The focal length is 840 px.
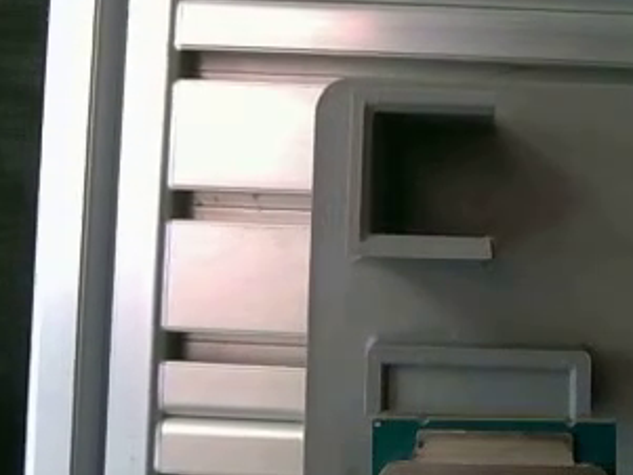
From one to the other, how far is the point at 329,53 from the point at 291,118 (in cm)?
2.1

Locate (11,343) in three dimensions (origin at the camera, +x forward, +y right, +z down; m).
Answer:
(1.158, -0.391, 0.137)

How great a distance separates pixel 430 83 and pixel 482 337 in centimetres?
7.2

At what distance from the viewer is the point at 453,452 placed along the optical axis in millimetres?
152

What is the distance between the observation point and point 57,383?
0.250m

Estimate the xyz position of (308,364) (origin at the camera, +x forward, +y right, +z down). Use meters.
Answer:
(0.230, -0.002, 0.034)

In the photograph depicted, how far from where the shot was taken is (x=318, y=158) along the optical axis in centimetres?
23.1

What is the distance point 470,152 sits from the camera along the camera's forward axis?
8.80 inches

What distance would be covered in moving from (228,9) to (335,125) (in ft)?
0.155

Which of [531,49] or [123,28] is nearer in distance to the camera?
[531,49]

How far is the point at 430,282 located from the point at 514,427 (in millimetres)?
68

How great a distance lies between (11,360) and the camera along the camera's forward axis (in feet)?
3.799

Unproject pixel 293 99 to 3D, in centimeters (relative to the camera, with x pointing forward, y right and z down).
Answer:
(23.8, -0.6, -3.9)

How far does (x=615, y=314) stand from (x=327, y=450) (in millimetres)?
86

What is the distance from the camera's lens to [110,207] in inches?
9.84

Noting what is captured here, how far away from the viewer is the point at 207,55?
0.806 feet

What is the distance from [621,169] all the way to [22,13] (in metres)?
1.095

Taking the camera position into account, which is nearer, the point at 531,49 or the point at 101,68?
the point at 531,49

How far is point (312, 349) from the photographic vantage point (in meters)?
0.230

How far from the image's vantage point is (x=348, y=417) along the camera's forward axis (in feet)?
0.750

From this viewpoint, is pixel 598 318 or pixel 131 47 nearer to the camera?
pixel 598 318
